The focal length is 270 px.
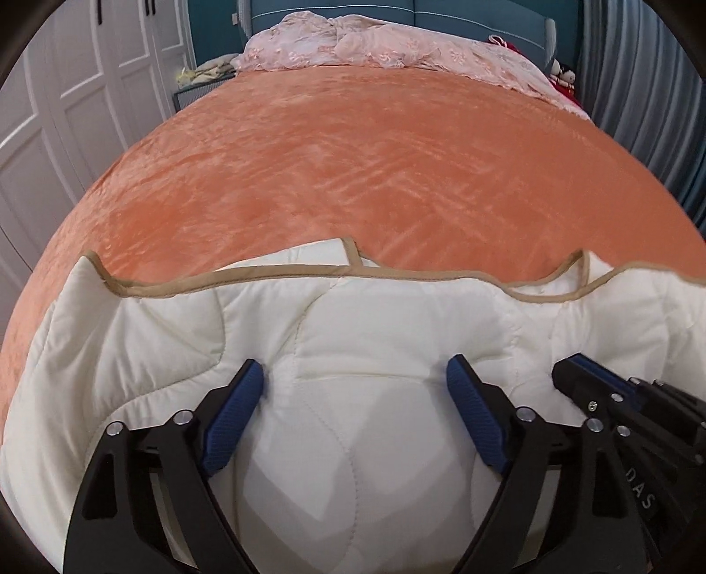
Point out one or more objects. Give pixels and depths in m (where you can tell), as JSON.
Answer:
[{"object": "tan binding", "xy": [230, 275], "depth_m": 0.123}, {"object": "orange plush bedspread", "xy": [353, 168], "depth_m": 0.249}, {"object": "cream quilted tan-trimmed garment", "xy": [397, 318], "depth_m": 0.120}, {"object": "pale pink cover", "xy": [388, 48]}, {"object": "teal blue headboard", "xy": [485, 17]}]

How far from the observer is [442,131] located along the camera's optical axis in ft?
1.066

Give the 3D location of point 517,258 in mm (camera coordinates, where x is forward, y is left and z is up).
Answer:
(180, -126, 22)

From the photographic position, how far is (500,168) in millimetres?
265

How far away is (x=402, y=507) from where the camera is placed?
0.075m

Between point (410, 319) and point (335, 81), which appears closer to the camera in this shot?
point (410, 319)

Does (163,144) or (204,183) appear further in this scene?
(163,144)

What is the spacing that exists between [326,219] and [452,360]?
139 millimetres

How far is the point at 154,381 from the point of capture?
10.4 centimetres

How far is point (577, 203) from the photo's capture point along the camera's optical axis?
0.235 meters

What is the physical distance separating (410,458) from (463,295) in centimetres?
7.9

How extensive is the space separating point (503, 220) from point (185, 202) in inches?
11.67

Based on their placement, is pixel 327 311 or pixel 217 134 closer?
pixel 327 311

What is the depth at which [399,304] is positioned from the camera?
12.3 cm

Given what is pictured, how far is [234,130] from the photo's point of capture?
33.5 cm

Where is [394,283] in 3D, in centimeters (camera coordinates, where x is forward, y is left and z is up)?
(12.8, -2.0, 0.2)

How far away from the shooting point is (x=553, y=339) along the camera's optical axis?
0.394 ft

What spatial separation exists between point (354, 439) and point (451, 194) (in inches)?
8.42
